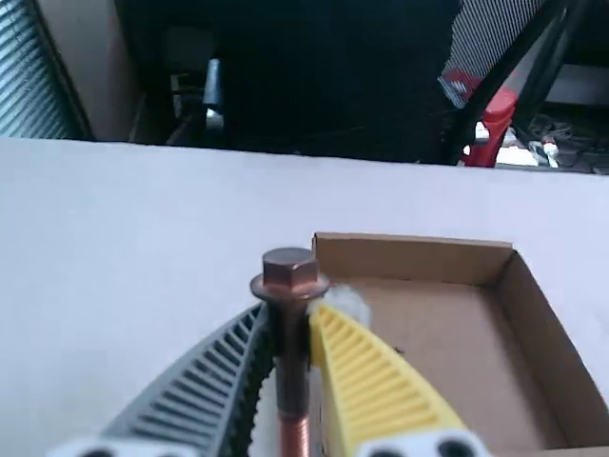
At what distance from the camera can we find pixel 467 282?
33.2cm

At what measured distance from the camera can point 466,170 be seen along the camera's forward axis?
44.8 cm

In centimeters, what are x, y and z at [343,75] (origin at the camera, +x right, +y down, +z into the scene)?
(5.0, -20.3, 57.1)

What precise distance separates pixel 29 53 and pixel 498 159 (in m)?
1.411

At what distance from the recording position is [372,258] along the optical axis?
1.022ft

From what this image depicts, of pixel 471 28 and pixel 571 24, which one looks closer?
pixel 471 28

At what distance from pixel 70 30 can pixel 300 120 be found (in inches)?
22.74

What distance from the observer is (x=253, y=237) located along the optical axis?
34.4 cm

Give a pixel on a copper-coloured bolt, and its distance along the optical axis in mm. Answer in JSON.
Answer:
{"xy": [288, 279], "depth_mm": 111}

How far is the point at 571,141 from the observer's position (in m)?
1.713

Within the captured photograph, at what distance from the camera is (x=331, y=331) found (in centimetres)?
10.6

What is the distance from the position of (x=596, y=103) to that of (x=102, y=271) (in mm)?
2095

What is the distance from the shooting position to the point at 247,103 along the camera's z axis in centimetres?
62.4

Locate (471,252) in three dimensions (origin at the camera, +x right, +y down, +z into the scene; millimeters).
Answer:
(121, 17, 314)

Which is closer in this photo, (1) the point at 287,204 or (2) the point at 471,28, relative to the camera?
(1) the point at 287,204

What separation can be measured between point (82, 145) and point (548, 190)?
1.515 ft

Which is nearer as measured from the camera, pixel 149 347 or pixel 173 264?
pixel 149 347

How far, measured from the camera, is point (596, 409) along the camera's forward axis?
229 mm
